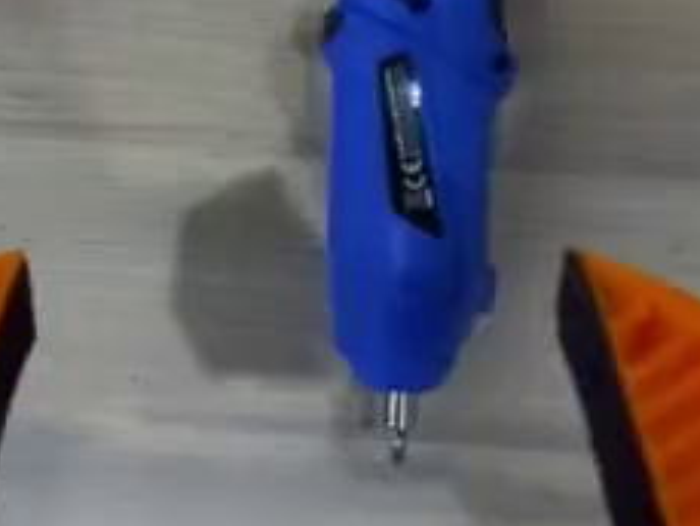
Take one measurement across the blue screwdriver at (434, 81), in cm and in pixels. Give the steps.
Real size ≈ 4.9 cm
Edge pixels: (334, 81), (508, 81)
Apparent size = 508 - 334 = 174 px
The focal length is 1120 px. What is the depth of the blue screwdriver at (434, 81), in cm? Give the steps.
Distance = focal length * real size / apparent size = 1120 * 4.9 / 174 = 31.5 cm
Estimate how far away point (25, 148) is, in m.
0.359
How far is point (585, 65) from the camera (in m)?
0.343
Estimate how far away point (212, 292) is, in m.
0.360
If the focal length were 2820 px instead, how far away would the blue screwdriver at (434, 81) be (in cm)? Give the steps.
Distance = focal length * real size / apparent size = 2820 * 4.9 / 174 = 79.4 cm
